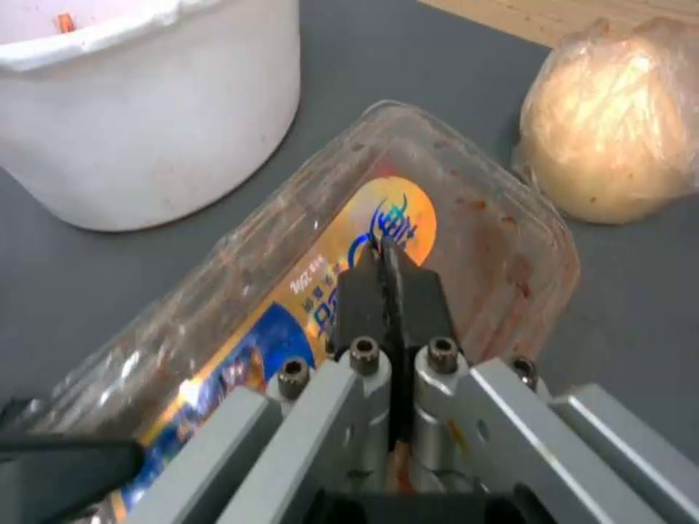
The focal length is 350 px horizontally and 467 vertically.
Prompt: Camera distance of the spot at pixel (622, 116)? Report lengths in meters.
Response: I'd estimate 0.157m.

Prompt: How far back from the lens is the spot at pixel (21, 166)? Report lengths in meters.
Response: Around 0.173m.

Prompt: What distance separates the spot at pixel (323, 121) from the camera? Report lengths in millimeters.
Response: Close to 244mm.

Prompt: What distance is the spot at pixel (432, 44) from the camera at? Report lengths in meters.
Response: About 0.284m from the camera.

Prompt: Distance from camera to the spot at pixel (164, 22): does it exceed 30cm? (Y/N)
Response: N

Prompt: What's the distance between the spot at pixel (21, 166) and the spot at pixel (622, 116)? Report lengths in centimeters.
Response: Estimated: 28.5cm.

